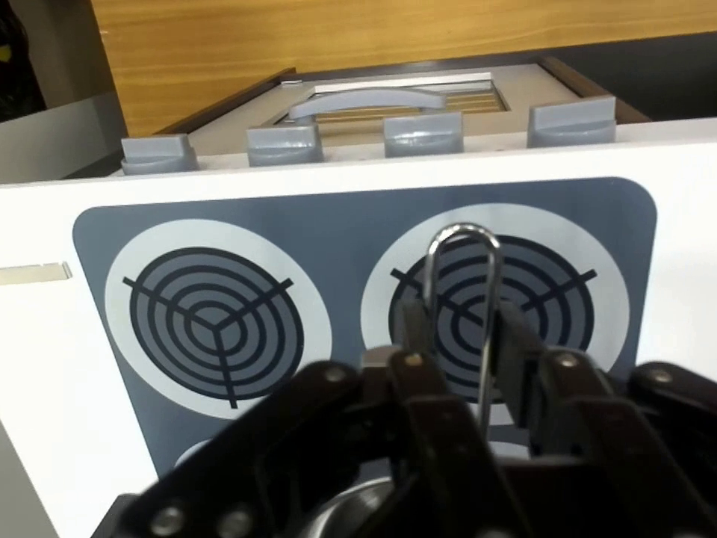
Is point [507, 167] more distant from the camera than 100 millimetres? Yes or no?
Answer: yes
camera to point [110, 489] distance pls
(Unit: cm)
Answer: 33.7
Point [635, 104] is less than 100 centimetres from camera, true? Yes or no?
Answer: yes
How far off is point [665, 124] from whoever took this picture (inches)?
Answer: 11.0
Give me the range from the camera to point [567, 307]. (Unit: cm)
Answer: 23.5
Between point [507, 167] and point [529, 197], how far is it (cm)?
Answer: 1.5
